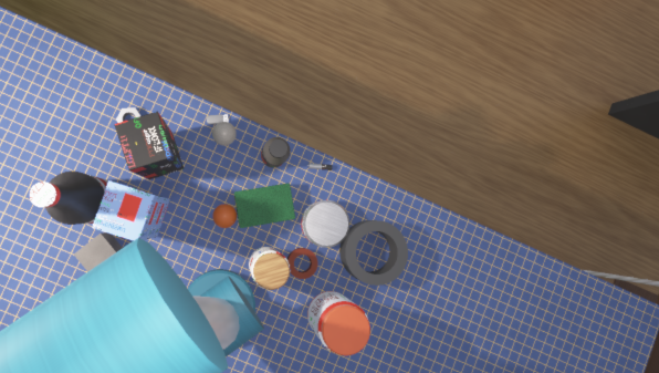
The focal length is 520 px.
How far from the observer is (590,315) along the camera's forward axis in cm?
105.9

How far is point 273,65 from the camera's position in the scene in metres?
1.641

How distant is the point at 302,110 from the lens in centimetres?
165.0

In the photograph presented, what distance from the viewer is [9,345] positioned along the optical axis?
0.267 metres

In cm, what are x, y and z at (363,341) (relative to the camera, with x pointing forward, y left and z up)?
(82.7, -5.2, -24.2)

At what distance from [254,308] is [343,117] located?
89.8cm

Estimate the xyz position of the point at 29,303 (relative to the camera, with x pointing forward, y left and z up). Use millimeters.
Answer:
(864, 517, -202)

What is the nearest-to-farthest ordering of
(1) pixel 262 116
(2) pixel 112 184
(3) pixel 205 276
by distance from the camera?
(2) pixel 112 184 < (3) pixel 205 276 < (1) pixel 262 116

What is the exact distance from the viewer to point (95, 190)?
2.346ft

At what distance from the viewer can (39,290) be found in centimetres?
86.8

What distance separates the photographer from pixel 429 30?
1.746 meters

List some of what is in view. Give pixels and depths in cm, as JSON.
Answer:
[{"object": "bottle", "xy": [275, 152], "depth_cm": 85.8}, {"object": "ball", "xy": [223, 133], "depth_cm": 90.1}, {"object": "jar", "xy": [269, 268], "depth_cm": 81.4}]

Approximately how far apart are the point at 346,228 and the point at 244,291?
21.1 centimetres

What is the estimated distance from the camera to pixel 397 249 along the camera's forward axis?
3.094 ft

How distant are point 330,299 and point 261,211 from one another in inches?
7.50

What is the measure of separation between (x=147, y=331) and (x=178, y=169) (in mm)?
678

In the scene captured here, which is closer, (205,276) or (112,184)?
(112,184)
